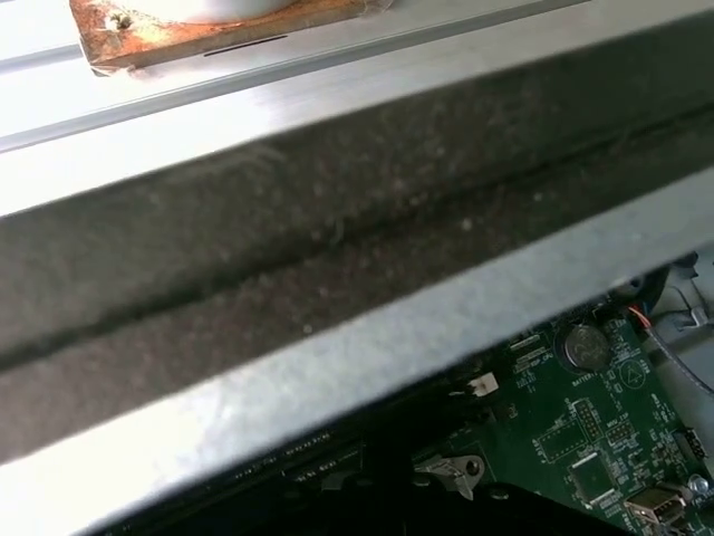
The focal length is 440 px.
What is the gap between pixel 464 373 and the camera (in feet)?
0.57

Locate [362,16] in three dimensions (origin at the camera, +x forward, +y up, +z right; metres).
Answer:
(0.240, 0.141, 0.002)

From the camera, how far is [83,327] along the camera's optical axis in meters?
0.03

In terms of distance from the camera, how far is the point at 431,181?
0.03m

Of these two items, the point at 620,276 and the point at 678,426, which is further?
the point at 678,426

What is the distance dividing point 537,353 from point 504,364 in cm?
1.6

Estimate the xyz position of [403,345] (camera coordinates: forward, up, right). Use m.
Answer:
(0.029, -0.005, 0.003)

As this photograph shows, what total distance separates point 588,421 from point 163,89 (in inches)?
9.72

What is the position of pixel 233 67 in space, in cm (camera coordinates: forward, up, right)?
(22.2, 10.4, -6.3)

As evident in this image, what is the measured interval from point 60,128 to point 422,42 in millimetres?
187

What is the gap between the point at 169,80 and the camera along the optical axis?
0.21 m

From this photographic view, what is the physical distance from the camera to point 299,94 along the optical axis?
22.3 cm

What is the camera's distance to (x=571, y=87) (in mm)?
34

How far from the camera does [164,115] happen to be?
0.21 metres

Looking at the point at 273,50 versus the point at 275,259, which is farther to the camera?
the point at 273,50

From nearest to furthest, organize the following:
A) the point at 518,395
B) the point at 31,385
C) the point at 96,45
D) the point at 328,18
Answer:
the point at 31,385 < the point at 518,395 < the point at 96,45 < the point at 328,18

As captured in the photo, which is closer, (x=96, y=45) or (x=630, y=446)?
(x=630, y=446)

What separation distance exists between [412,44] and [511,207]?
0.789ft

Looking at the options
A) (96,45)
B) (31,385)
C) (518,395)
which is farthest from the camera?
(96,45)

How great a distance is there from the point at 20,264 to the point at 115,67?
0.23m

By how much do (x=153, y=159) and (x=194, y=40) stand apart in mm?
63

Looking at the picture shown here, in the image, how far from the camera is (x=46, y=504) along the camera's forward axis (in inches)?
0.92

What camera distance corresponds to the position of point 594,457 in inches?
7.12
